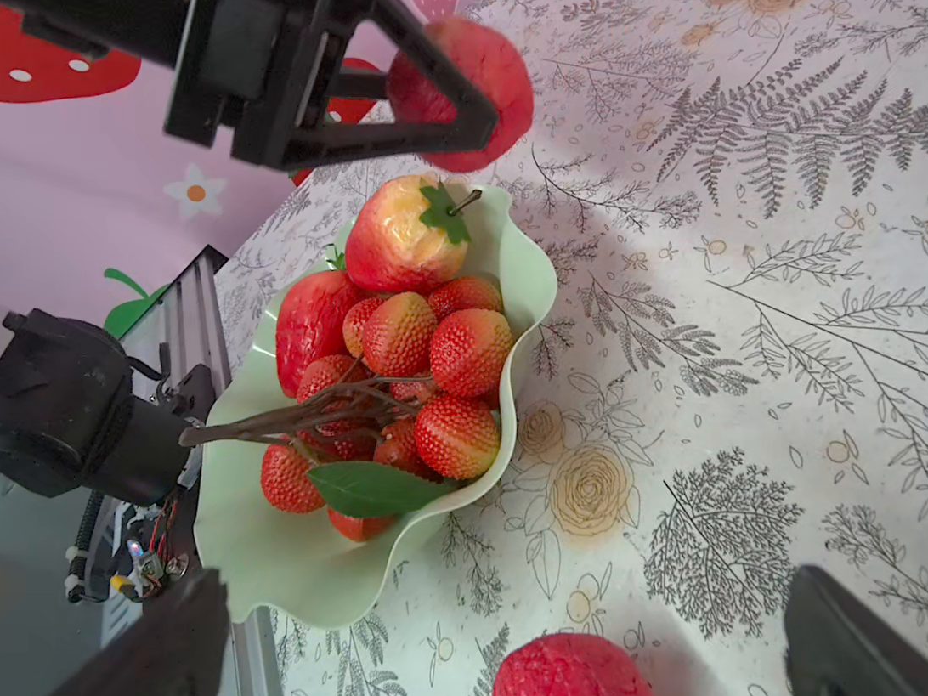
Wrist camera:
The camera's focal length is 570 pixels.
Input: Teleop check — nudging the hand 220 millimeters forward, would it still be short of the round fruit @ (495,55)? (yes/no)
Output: No.
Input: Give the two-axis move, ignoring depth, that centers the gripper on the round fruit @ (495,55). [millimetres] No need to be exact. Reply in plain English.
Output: Move the gripper 1 millimeter to the left and 60 millimeters up.
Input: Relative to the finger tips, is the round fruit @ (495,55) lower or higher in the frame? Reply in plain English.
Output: The round fruit @ (495,55) is higher in the frame.
